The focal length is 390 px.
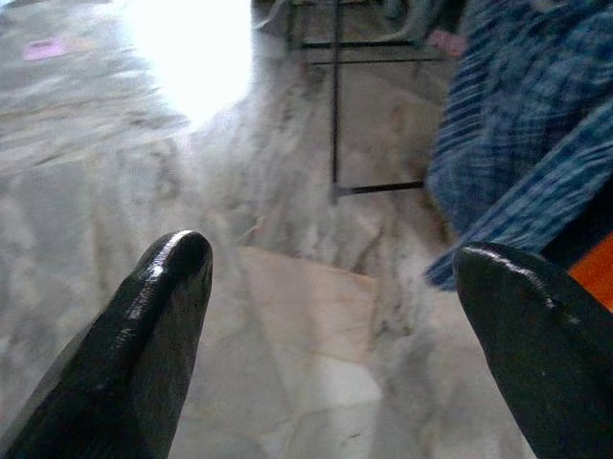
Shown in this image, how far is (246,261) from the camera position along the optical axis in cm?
91.2

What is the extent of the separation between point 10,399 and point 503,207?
87.2 centimetres

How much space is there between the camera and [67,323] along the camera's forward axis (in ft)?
2.612

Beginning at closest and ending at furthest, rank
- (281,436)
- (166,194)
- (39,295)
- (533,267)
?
(533,267), (281,436), (39,295), (166,194)

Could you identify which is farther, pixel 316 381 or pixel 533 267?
pixel 316 381

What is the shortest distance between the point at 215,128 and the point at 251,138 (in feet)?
0.386

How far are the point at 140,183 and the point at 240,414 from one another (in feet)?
2.128

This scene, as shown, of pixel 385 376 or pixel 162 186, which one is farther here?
pixel 162 186

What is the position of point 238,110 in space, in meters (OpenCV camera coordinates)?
(-0.245, -0.393, 1.255)

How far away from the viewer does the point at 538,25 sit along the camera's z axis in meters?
0.363

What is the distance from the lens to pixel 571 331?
2.51 inches

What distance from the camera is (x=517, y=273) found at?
0.258 ft

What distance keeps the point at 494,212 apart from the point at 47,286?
35.39 inches

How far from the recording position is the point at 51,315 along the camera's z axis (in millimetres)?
804

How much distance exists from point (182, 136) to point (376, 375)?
0.858m

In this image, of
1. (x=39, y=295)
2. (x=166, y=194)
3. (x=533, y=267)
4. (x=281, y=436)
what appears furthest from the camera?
(x=166, y=194)

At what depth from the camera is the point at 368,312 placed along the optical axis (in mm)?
867

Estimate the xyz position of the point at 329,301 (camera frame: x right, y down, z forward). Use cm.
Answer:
(3.4, 15.6, 87.1)

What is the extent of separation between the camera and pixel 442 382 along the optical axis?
0.794 meters

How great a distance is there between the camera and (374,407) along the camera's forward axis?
75.1cm

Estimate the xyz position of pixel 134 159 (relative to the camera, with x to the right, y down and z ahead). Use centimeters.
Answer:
(-50.2, -20.4, 108.2)

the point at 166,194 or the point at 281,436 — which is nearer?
the point at 281,436

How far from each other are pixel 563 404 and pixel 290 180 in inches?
40.71
